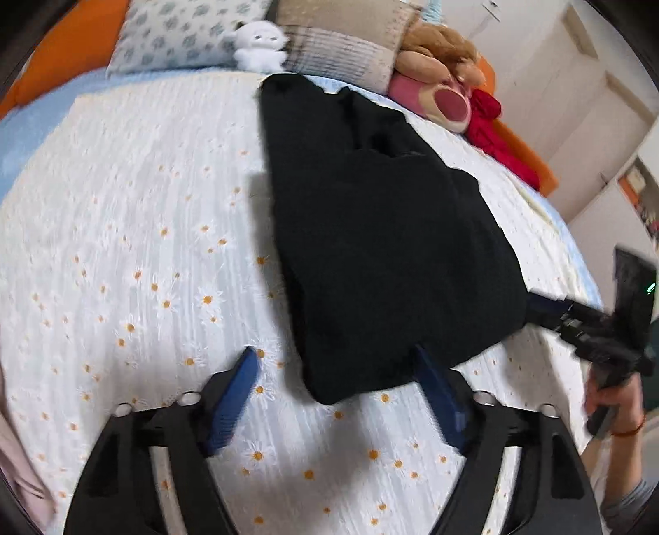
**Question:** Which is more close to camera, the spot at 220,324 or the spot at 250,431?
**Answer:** spot at 250,431

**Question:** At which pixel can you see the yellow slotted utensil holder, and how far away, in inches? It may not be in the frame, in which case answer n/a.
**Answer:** n/a

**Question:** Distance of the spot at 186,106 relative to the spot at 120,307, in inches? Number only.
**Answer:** 12.8

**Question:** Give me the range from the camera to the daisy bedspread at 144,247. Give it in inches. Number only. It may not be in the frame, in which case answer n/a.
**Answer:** 6.0

